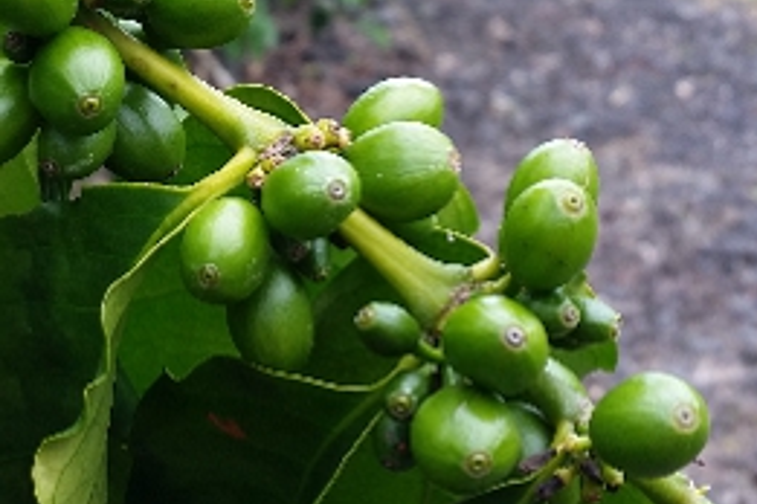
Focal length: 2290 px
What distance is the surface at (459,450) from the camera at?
0.293 meters.
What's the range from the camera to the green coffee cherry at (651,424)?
0.294 meters.
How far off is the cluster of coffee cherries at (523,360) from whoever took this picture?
0.294 meters.
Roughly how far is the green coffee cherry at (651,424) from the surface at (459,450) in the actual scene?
0.025 meters.
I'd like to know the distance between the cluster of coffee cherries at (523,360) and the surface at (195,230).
0.046 meters.
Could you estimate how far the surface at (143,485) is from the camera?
0.305 meters.
